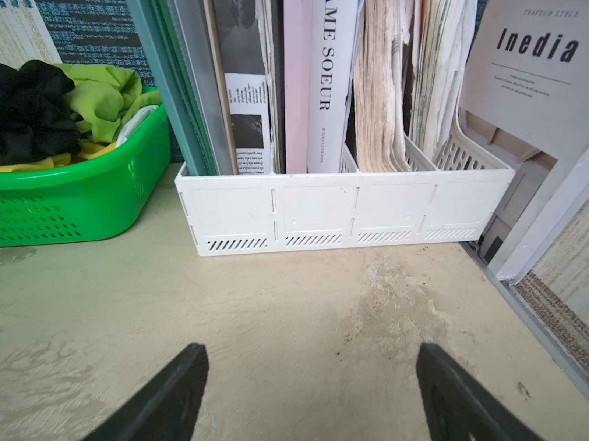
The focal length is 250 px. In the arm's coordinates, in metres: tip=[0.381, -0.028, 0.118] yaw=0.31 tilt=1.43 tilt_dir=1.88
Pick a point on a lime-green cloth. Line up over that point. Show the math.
Lime-green cloth: pixel (105, 100)
Where the gripper would land: below the image
Offset right in the image: about -0.227 m
Offset up in the image: about 0.230 m
Image right, in the arm's axes = (cos(yaw), sin(yaw)) = (cos(0.31), sin(0.31)) = (0.952, 0.305)
Image up, in the arm's axes = (-sin(yaw), cos(yaw)) = (-0.305, 0.952)
Move = offset right * image right + offset up * image up = -0.227 * (0.952, 0.305) + 0.230 * (-0.305, 0.952) = (-0.286, 0.150) m
New position = tip + move = (0.381, -0.028) + (-0.286, 0.150) = (0.095, 0.122) m
Length of the move = sqrt((-0.286)^2 + 0.150^2) = 0.323 m
Lined up before moving (within 0.02 m)? 0.323 >= 0.02, so no
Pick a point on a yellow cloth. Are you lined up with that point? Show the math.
Yellow cloth: pixel (34, 167)
Where the gripper would land: below the image
Offset right in the image: about -0.241 m
Offset up in the image: about 0.145 m
Image right, in the arm's axes = (cos(yaw), sin(yaw)) = (cos(0.31), sin(0.31)) = (0.952, 0.305)
Image up, in the arm's axes = (-sin(yaw), cos(yaw)) = (-0.305, 0.952)
Move = offset right * image right + offset up * image up = -0.241 * (0.952, 0.305) + 0.145 * (-0.305, 0.952) = (-0.274, 0.065) m
New position = tip + move = (0.381, -0.028) + (-0.274, 0.065) = (0.107, 0.037) m
Length of the move = sqrt((-0.274)^2 + 0.065^2) = 0.282 m
Lined up (within 0.02 m)? 0.282 >= 0.02, so no
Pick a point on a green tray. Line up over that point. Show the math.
Green tray: pixel (78, 203)
Where the gripper would land: below the image
Offset right in the image: about -0.221 m
Offset up in the image: about 0.145 m
Image right, in the arm's axes = (cos(yaw), sin(yaw)) = (cos(0.31), sin(0.31)) = (0.952, 0.305)
Image up, in the arm's axes = (-sin(yaw), cos(yaw)) = (-0.305, 0.952)
Move = offset right * image right + offset up * image up = -0.221 * (0.952, 0.305) + 0.145 * (-0.305, 0.952) = (-0.255, 0.071) m
New position = tip + move = (0.381, -0.028) + (-0.255, 0.071) = (0.126, 0.043) m
Length of the move = sqrt((-0.255)^2 + 0.071^2) = 0.265 m
Lined up before moving (within 0.02 m)? 0.265 >= 0.02, so no
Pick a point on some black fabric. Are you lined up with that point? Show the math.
Black fabric: pixel (36, 132)
Where the gripper would land: below the image
Offset right in the image: about -0.245 m
Offset up in the image: about 0.165 m
Image right, in the arm's axes = (cos(yaw), sin(yaw)) = (cos(0.31), sin(0.31)) = (0.952, 0.305)
Image up, in the arm's axes = (-sin(yaw), cos(yaw)) = (-0.305, 0.952)
Move = offset right * image right + offset up * image up = -0.245 * (0.952, 0.305) + 0.165 * (-0.305, 0.952) = (-0.284, 0.082) m
New position = tip + move = (0.381, -0.028) + (-0.284, 0.082) = (0.097, 0.054) m
Length of the move = sqrt((-0.284)^2 + 0.082^2) = 0.296 m
Lined up (within 0.02 m)? 0.296 >= 0.02, so no
